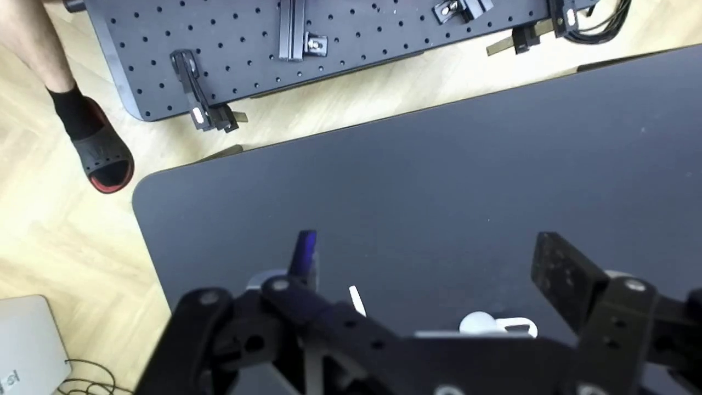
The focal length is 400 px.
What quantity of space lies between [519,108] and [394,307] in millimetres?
407

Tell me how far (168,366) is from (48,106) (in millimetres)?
1600

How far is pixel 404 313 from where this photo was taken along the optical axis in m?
0.74

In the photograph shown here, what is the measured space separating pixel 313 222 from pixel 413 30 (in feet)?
1.13

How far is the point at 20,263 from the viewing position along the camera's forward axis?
4.690 ft

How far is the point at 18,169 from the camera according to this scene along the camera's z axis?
4.443 ft

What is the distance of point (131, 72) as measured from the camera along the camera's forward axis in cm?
60.4

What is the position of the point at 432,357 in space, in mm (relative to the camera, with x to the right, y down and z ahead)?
(16, 31, 80)

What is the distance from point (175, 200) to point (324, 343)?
639 mm

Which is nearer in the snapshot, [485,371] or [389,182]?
[485,371]

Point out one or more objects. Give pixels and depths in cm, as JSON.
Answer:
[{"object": "perforated bench", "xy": [220, 61], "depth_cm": 60.8}, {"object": "mug", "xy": [477, 323], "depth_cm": 70.1}]

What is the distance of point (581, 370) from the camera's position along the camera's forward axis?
7.5 centimetres

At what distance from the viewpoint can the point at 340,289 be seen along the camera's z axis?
28.27 inches

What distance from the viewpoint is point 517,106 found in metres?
0.67

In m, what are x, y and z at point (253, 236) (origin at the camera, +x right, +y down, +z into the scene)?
(-0.169, 0.062, 0.684)

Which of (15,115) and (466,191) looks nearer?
(466,191)

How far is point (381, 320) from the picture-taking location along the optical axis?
738 mm

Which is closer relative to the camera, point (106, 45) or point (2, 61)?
point (106, 45)
